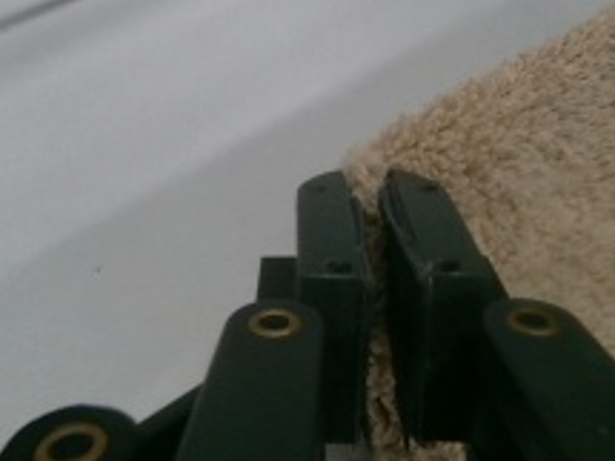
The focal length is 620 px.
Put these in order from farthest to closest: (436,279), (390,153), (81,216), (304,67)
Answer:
(304,67) → (81,216) → (390,153) → (436,279)

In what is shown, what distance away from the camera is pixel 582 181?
0.133m

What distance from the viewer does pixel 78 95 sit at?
0.152m

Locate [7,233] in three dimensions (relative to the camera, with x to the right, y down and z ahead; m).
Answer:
(-0.065, 0.001, 0.134)

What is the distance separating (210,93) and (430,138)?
0.068 m

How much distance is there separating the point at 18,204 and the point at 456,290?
4.09 inches

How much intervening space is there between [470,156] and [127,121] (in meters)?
0.083

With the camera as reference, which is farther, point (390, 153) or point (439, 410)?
point (390, 153)

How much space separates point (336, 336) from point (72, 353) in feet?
0.235

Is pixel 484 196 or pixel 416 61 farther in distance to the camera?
pixel 416 61

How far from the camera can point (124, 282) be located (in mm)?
135

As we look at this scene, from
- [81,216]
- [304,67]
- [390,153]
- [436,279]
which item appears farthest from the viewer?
[304,67]

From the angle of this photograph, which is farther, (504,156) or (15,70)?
(15,70)

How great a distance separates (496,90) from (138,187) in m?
0.083

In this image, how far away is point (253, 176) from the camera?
0.153 metres

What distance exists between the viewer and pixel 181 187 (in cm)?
14.8

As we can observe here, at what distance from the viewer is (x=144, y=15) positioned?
0.167 m

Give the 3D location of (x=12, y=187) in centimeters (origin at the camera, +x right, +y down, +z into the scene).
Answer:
(-6.6, -1.0, 13.8)

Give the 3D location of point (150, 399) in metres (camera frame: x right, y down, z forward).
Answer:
(-0.032, 0.034, 0.126)

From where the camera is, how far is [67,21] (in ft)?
0.528

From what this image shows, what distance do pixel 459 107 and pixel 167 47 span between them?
0.273 ft

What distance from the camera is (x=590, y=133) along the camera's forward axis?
13.3cm

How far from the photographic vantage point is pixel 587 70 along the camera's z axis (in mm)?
131
